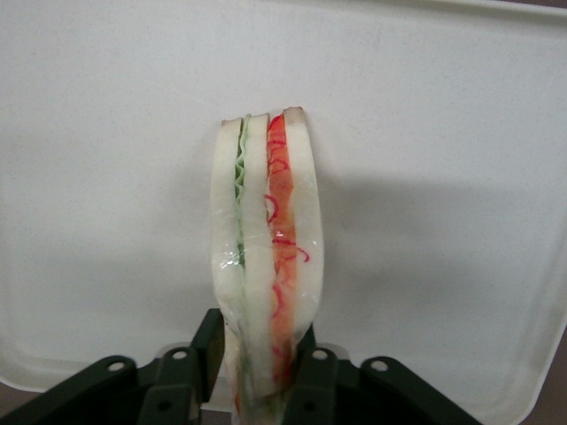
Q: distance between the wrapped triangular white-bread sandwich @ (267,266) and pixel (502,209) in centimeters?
15.7

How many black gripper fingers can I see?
Two

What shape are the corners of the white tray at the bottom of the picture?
They are rounded.

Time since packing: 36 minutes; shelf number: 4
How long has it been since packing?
It has been 36 minutes since packing.

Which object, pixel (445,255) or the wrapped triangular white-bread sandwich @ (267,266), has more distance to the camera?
pixel (445,255)

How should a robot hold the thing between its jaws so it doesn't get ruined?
Grip it gently, since squeezing hard could squash the soft bread and push out the filling.

